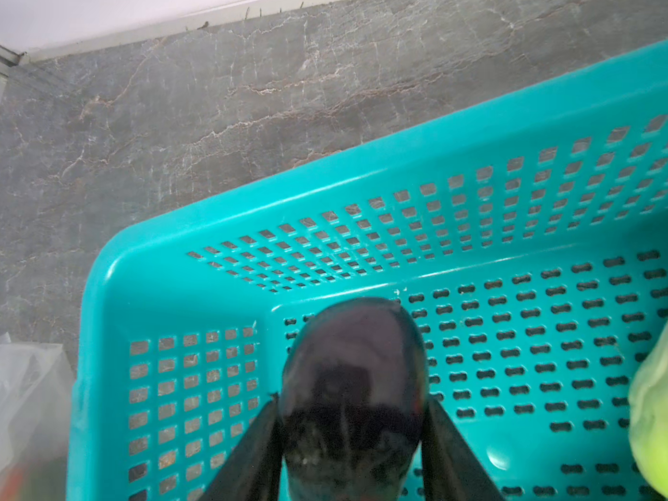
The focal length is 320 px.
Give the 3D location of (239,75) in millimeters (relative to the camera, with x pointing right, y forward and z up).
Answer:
(-85, 294, 150)

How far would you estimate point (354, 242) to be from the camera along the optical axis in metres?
0.163

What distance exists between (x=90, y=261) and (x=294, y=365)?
0.345 m

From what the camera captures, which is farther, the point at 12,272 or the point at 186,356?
the point at 12,272

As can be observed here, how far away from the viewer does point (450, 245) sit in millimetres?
171

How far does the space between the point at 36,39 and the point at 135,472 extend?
0.548 m

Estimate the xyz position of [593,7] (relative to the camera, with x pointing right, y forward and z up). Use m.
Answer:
(0.160, 0.185, 0.140)

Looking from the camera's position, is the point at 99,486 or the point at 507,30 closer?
the point at 99,486

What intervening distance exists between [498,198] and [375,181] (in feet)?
0.183

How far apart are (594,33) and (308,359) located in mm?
243

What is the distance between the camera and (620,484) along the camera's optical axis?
154 millimetres

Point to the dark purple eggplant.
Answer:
(353, 350)

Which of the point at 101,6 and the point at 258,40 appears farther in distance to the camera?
the point at 101,6

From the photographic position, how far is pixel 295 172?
0.128 metres

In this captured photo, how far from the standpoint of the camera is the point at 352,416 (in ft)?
0.252

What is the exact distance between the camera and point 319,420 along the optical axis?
0.258 ft

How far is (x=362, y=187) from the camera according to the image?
121mm

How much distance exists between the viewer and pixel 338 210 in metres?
0.134
